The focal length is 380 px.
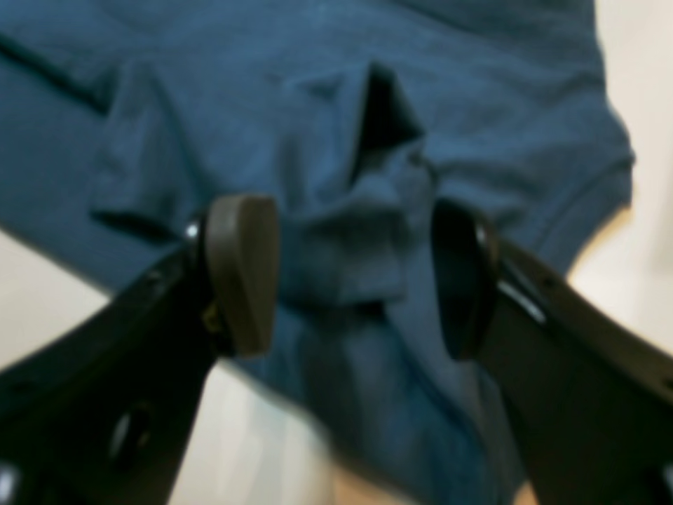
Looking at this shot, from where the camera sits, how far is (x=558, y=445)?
66 mm

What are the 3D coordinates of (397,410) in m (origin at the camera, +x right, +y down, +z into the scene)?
(0.023, 0.059, 0.142)

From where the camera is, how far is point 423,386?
145mm

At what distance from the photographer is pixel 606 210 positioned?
0.188 m

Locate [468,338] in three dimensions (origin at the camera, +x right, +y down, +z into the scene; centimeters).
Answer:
(3.1, 2.0, 9.0)

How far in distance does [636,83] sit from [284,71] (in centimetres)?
21.8

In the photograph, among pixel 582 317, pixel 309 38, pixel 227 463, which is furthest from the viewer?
pixel 309 38

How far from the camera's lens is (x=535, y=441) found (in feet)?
0.237

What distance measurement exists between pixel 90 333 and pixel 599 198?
21.4 cm

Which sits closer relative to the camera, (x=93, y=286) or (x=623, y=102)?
(x=93, y=286)

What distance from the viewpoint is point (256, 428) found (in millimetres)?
154

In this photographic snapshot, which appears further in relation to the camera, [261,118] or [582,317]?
[261,118]

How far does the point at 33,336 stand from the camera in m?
0.161

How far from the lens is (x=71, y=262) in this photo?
16.7 cm

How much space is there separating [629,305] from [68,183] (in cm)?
26.4

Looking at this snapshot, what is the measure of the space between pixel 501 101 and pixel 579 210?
0.067 m

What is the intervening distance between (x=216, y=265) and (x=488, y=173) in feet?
0.454

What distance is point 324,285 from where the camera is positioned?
0.152 m

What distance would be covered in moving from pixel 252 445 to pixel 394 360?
0.065 metres

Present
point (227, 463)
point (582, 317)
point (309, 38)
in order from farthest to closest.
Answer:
point (309, 38), point (227, 463), point (582, 317)

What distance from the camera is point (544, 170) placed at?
17.9 centimetres

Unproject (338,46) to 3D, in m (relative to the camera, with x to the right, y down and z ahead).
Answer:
(0.001, -0.109, 0.203)

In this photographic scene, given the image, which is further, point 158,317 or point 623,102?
point 623,102
